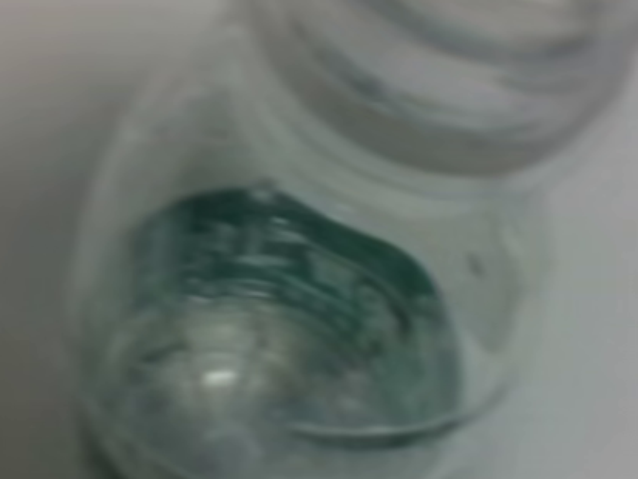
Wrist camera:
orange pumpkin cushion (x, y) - Not visible
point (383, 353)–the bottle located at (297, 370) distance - 0.9 in
